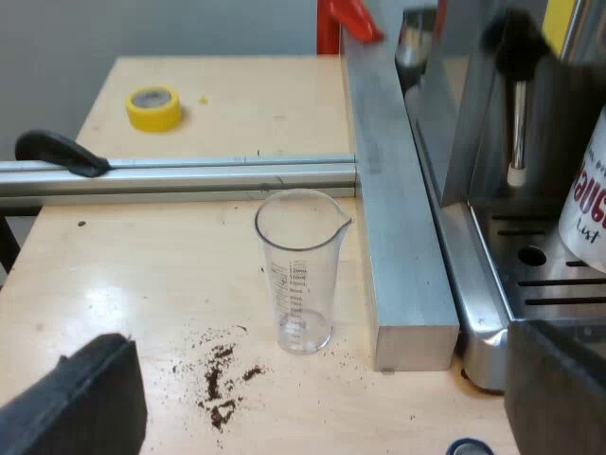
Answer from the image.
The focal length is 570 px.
To fit around the yellow tape roll at 152,106, the fingers should spread 2 inches.
The depth of the yellow tape roll at 152,106 is 24 inches.
